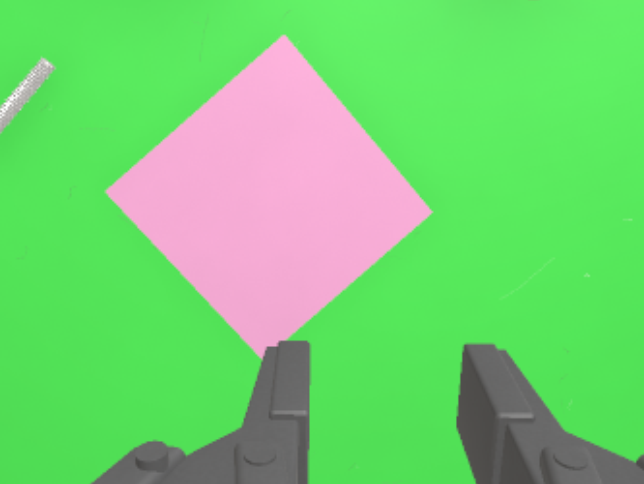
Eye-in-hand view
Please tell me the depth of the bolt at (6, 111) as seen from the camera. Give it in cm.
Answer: 22.0 centimeters
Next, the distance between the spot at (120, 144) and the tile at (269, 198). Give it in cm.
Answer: 5.8 centimeters
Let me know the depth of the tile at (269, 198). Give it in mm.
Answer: 239 millimeters
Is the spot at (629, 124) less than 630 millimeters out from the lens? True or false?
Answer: True
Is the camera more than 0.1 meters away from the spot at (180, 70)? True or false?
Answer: True
